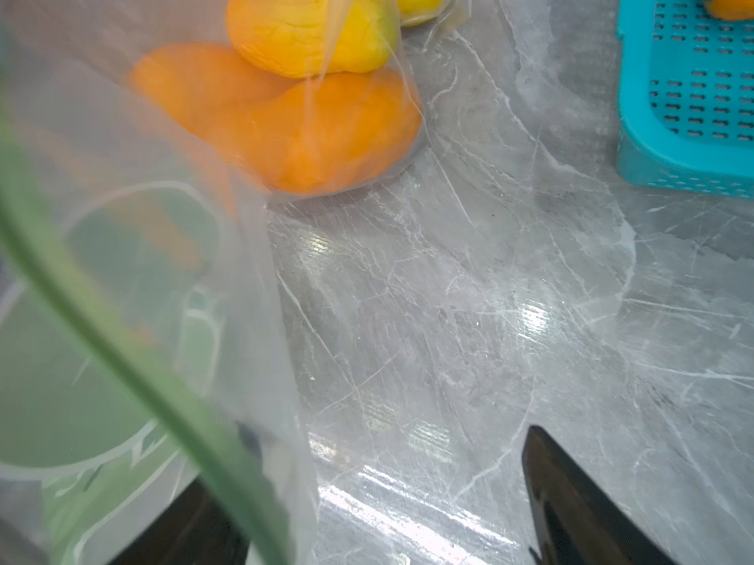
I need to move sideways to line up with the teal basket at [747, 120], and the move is 0.247 metres right.
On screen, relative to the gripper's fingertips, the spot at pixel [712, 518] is lower.
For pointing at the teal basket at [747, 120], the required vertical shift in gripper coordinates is up.
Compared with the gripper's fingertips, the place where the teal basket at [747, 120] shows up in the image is higher.
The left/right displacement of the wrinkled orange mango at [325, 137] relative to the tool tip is 0.046 metres left.
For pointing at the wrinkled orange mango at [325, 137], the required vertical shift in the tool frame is up.
